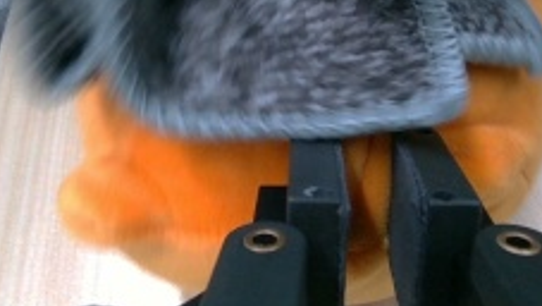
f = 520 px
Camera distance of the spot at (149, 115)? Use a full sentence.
The z-distance from the camera to the spot at (149, 115) is 83 mm.
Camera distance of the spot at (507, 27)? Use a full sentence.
The z-distance from the camera to the spot at (507, 27) is 90 mm.
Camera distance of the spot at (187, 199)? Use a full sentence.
The z-distance from the camera to the spot at (187, 199) is 93 mm.
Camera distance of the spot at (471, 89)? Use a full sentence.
The z-distance from the camera to the spot at (471, 89) is 91 mm.
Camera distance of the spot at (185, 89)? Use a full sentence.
The z-distance from the camera to the spot at (185, 89) is 86 mm.
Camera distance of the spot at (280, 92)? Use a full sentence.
The z-distance from the camera to the spot at (280, 92) is 86 mm.
